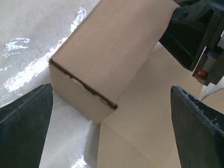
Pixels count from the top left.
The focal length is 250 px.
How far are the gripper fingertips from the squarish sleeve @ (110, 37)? 6.0 cm
